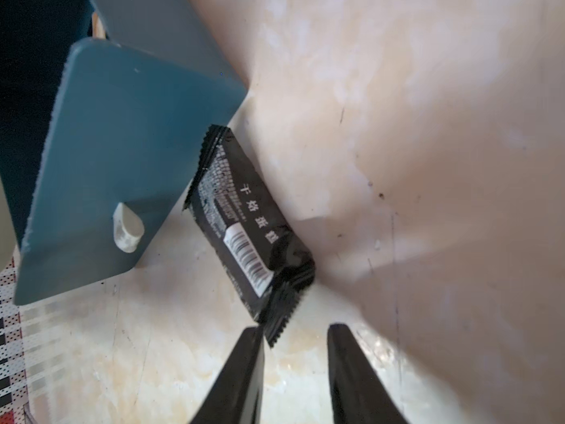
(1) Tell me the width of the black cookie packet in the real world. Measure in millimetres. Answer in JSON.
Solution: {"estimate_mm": 33}
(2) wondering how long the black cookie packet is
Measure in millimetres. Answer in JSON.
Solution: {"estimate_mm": 77}
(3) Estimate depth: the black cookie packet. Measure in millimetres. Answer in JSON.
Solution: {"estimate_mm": 109}
